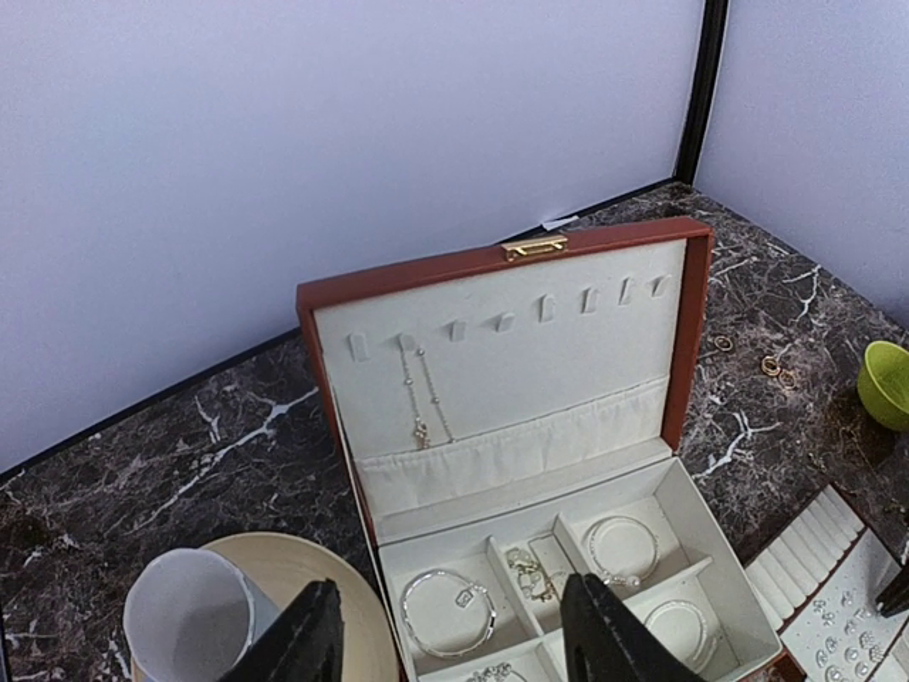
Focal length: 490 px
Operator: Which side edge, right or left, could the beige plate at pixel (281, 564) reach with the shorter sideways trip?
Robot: left
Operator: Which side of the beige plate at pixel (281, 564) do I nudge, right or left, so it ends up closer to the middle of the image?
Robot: left
